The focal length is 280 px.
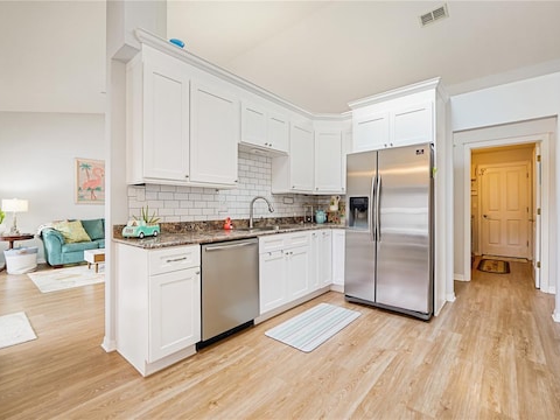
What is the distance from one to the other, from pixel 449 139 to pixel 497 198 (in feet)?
12.1

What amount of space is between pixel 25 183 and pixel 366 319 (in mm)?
7163

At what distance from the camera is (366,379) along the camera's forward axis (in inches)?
73.8

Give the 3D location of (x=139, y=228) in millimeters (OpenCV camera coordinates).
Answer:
(-1120, 146, 2269)

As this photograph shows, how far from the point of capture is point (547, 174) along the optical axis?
12.0 feet

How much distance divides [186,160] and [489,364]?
2931 millimetres

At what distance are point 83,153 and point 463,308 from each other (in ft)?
26.2

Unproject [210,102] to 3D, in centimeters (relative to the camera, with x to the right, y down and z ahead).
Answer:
(-65, -103, 266)

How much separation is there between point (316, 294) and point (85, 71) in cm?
497

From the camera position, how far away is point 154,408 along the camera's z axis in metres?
1.66

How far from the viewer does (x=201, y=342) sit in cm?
235

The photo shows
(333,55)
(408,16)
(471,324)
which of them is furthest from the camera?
(333,55)

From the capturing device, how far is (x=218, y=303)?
7.79 feet

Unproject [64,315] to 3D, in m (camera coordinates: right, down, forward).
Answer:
(-2.37, 1.17, 3.17)

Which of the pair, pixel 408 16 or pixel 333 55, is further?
pixel 333 55

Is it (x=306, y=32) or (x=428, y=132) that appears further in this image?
(x=306, y=32)

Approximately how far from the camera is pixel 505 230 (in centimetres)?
582

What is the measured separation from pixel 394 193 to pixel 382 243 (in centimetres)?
58

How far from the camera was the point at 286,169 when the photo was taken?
12.0 feet

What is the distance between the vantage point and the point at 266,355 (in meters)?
2.22

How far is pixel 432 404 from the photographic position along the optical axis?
1614 millimetres

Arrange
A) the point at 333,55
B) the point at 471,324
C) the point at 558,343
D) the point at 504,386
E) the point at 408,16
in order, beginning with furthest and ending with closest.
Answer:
1. the point at 333,55
2. the point at 408,16
3. the point at 471,324
4. the point at 558,343
5. the point at 504,386

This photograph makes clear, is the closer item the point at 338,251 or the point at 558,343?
the point at 558,343
